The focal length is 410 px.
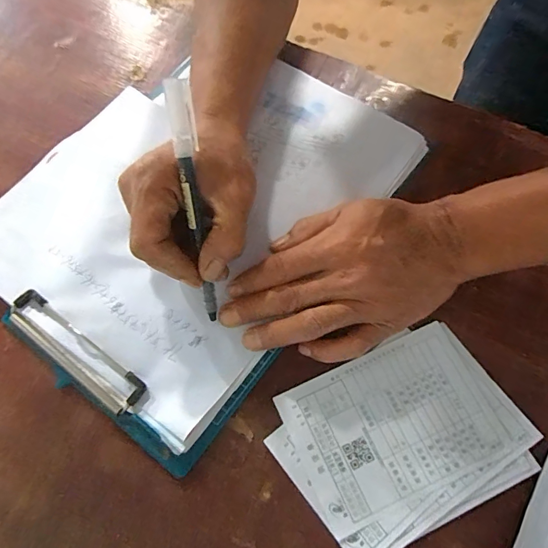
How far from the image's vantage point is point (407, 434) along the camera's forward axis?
0.271m

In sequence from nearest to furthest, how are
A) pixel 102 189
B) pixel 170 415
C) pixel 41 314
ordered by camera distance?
pixel 170 415
pixel 41 314
pixel 102 189

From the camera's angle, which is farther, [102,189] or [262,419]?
[102,189]

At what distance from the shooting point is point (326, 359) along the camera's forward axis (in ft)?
0.905

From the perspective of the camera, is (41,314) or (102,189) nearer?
(41,314)

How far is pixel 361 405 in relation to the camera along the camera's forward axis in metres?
0.277

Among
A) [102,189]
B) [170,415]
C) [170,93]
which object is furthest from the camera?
[102,189]

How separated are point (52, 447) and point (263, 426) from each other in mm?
145

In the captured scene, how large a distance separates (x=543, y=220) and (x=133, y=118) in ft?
1.033

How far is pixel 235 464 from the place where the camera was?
0.268m

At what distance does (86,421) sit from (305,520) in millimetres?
160

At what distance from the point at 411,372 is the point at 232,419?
0.127 m

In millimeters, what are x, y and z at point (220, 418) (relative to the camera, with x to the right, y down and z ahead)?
(-36, 98, 272)

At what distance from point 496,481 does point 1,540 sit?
1.040 ft

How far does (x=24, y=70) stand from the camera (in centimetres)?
38.7

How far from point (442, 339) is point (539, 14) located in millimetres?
390

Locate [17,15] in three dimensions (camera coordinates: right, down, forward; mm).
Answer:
(-253, -253, 409)

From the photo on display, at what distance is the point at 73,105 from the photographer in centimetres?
37.5

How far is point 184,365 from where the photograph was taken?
0.282m

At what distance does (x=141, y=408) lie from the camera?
0.269 metres

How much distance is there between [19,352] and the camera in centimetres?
29.1

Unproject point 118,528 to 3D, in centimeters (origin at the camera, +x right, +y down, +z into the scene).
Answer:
(-9.9, 16.3, 25.2)

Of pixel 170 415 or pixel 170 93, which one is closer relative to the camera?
pixel 170 93
